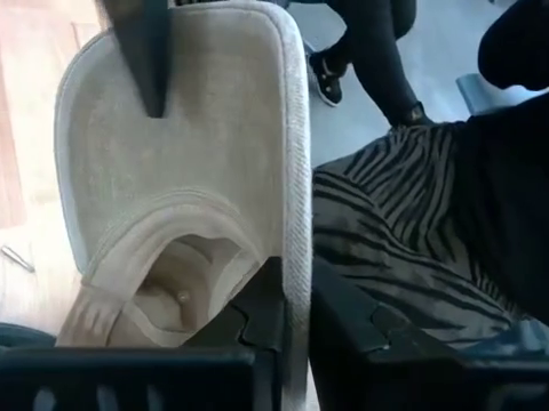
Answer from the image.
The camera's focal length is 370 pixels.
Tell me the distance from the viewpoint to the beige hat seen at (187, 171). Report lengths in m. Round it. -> The camera is 0.15 meters from the beige hat seen at (187, 171).
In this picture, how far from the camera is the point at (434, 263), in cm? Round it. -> The camera is 64 centimeters from the point at (434, 263).
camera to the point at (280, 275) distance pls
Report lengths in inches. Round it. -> 4 inches from the camera.
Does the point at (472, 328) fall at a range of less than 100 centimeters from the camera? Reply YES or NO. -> YES
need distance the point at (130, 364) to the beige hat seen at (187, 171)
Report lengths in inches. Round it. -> Just about 5 inches.
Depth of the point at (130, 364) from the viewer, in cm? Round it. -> Approximately 3 centimeters.
